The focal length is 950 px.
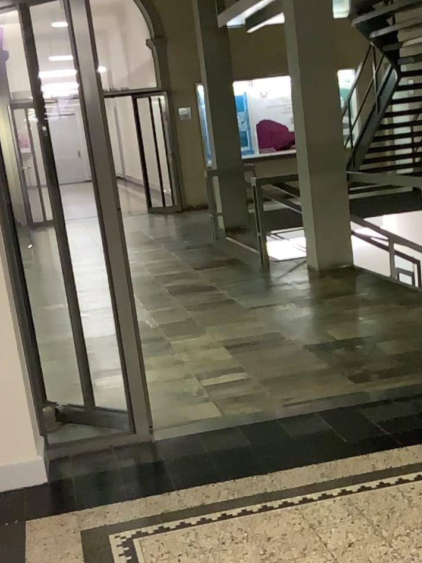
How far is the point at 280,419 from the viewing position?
450 cm

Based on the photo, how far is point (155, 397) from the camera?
499cm

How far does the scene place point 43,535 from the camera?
354cm

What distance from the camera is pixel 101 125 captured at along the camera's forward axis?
4.35 meters

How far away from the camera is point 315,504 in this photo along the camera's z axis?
3542 mm

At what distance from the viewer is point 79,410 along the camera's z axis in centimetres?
490

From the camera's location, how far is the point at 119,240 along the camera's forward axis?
4.43m

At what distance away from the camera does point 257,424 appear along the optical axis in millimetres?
4475
